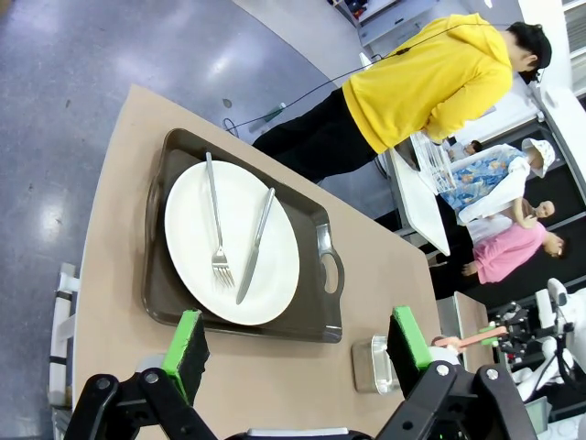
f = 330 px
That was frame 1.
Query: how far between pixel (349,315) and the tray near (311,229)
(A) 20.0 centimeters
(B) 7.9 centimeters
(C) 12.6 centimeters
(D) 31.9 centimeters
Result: A
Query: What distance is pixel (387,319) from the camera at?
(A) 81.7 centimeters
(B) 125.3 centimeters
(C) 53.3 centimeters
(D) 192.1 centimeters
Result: A
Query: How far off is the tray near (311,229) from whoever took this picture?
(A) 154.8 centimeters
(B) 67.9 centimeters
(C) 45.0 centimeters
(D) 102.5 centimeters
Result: B
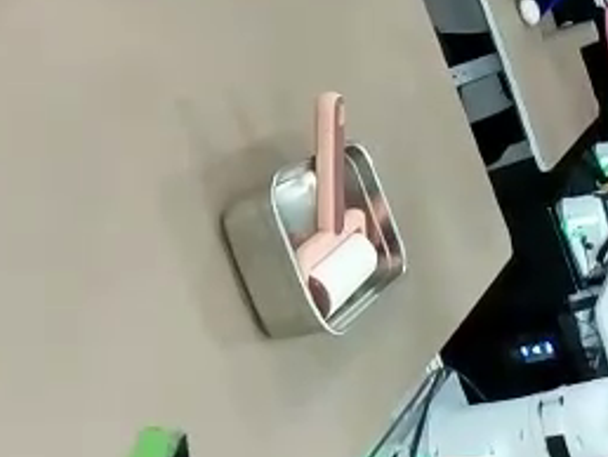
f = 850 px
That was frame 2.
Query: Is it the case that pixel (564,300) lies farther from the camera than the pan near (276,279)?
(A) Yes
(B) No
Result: A
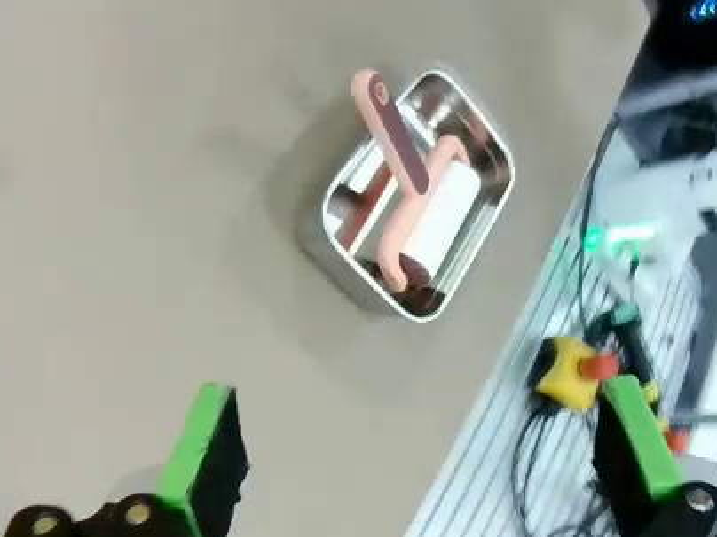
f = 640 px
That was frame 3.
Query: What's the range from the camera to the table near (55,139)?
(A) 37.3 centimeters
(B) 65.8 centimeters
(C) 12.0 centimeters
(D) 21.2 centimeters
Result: A
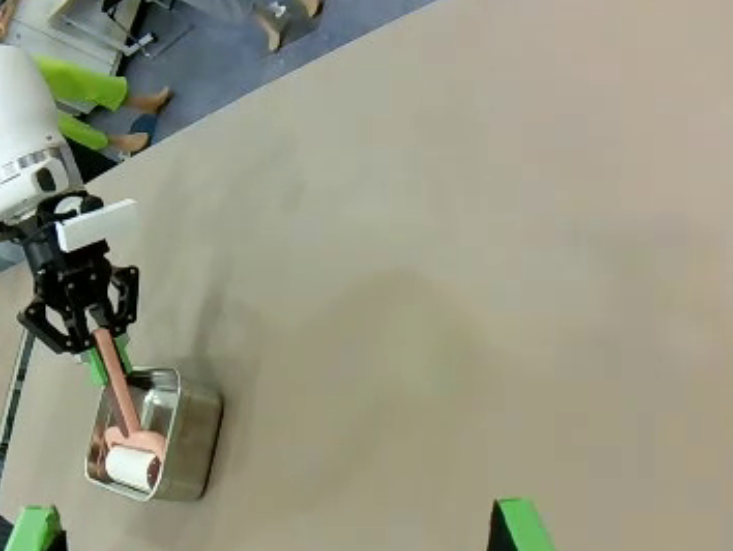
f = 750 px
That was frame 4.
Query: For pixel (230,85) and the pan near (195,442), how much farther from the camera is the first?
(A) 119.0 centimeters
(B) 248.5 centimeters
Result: B
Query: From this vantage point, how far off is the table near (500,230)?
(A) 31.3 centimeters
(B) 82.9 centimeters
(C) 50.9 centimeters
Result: C
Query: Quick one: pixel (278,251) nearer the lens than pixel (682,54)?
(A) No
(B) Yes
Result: A
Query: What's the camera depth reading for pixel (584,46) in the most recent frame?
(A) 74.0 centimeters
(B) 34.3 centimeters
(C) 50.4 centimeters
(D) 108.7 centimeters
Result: C
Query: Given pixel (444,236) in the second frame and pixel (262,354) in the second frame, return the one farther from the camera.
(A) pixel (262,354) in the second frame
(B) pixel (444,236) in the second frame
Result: B
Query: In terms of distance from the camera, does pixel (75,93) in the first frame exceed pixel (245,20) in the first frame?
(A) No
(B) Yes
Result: A
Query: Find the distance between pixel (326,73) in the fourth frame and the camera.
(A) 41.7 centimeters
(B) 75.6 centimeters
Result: B
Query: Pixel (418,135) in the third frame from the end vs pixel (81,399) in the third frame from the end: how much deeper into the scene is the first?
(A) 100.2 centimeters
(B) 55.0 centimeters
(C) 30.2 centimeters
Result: B
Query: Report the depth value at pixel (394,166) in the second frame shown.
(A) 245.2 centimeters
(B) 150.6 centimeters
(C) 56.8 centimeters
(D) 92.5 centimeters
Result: D
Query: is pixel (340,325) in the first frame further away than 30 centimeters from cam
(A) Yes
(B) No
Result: A
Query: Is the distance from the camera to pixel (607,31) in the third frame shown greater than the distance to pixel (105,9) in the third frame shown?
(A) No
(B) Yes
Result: B
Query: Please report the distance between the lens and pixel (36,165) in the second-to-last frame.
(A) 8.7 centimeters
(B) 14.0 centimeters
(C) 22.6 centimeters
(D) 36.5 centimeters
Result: D
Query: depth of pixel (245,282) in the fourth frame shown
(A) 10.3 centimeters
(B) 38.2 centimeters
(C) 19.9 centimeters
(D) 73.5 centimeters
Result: D
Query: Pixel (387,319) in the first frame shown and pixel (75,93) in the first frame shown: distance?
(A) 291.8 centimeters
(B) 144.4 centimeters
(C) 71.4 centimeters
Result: B
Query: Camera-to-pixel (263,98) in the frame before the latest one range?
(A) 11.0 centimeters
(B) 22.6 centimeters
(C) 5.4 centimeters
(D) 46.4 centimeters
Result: D
